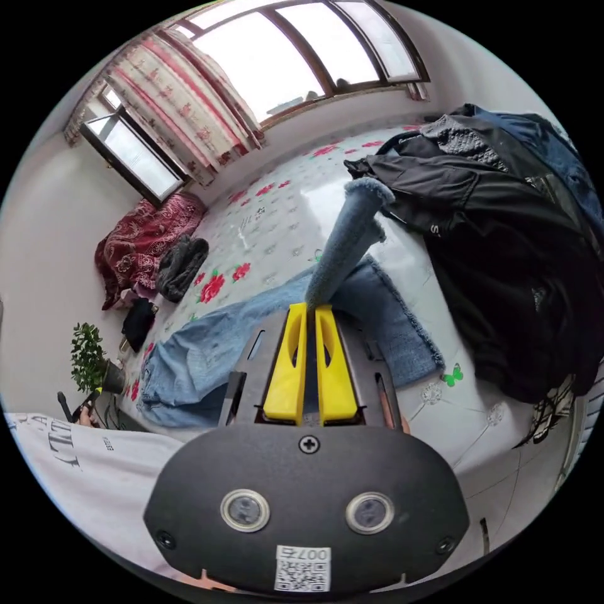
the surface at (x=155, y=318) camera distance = 1018 millimetres
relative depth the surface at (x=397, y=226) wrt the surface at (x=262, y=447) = 416 millimetres
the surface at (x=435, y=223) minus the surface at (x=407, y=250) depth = -116 millimetres
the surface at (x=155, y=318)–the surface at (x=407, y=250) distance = 1497 millimetres
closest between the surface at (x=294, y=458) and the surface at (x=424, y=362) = The surface at (x=294, y=458)
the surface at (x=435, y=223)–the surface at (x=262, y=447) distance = 450 millimetres
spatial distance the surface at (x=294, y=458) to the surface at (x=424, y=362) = 324 millimetres
